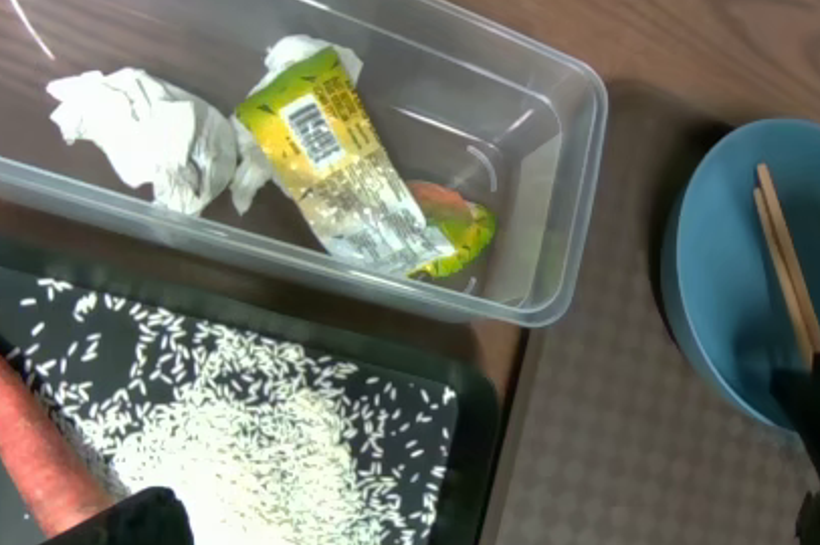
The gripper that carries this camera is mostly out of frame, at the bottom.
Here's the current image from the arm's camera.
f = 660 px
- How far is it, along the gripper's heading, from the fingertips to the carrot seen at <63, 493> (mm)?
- about 140 mm
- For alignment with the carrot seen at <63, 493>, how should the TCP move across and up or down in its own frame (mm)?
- 182 mm to the left, 128 mm down
